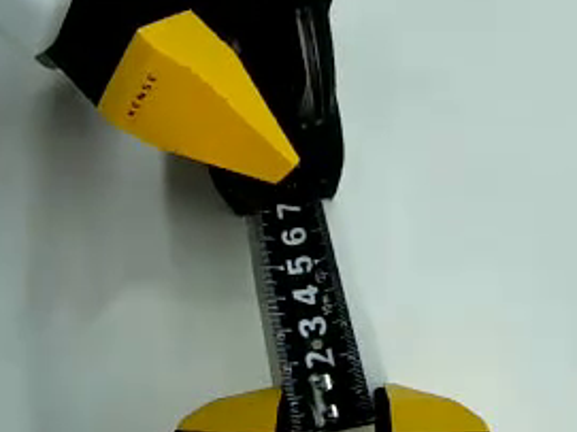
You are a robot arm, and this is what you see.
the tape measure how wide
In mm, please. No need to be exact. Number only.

22

